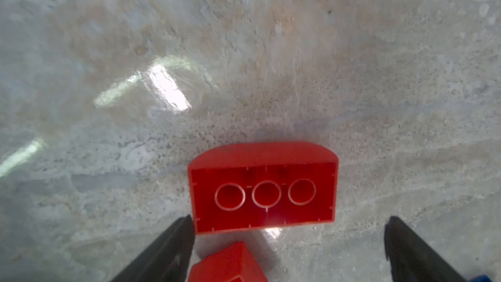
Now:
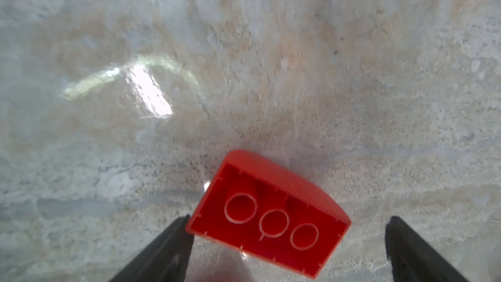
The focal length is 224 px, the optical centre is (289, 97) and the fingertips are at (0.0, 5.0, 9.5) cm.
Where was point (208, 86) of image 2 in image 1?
[207, 58]
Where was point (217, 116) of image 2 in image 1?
[219, 87]
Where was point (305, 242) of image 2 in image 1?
[306, 197]
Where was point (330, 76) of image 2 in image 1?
[326, 37]
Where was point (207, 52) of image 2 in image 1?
[203, 25]
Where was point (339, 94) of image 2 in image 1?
[337, 55]
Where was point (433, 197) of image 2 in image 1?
[447, 154]
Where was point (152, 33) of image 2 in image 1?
[149, 12]
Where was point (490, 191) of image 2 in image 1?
out of view
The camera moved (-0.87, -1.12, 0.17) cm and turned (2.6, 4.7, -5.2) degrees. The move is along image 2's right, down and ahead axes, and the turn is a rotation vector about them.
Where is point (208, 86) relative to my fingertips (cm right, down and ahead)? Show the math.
Match in image 1: (207, 58)
Lens distortion: small
Without the rotation = (207, 58) rotated by (-2.6, -4.7, 5.2) degrees = (190, 59)
Parallax in y = 59 - 86 = -27 px
Pixels from centre = 59 - 97 = -38 px
Depth = (focal length * move down - pixels from centre * move ahead) / parallax = (224 * (-1.12) - (-38) * 0.17) / (-27) = (-250.88 - (-6.46)) / (-27) = -244.42 / (-27) = 9.1 cm
Right of the camera = (x - centre x) * depth / focal length = (208 - 289) * 9.1 / 224 = -3.3 cm
Down from the camera = (y - centre y) * depth / focal length = (86 - 97) * 9.1 / 224 = -0.4 cm
Offset = (right, down, depth) - fingertips = (-3.3, -0.4, 9.1) - (0.0, 5.0, 9.5) = (-3.3, -5.4, -0.4) cm
Between the fingers? no
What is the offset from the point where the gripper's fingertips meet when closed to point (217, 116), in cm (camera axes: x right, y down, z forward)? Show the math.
Match in image 1: (219, 87)
Lens distortion: small
Without the rotation = (219, 87) rotated by (-2.6, -4.7, 5.2) degrees = (199, 90)
Parallax in y = 90 - 116 = -26 px
Pixels from centre = 90 - 97 = -7 px
Depth = (focal length * move down - pixels from centre * move ahead) / parallax = (224 * (-1.12) - (-7) * 0.17) / (-26) = (-250.88 - (-1.19)) / (-26) = -249.69 / (-26) = 9.6 cm
Right of the camera = (x - centre x) * depth / focal length = (217 - 289) * 9.6 / 224 = -3.1 cm
Down from the camera = (y - centre y) * depth / focal length = (116 - 97) * 9.6 / 224 = 0.8 cm
Offset = (right, down, depth) - fingertips = (-3.1, 0.8, 9.6) - (0.0, 5.0, 9.5) = (-3.1, -4.2, 0.1) cm
Between the fingers? no
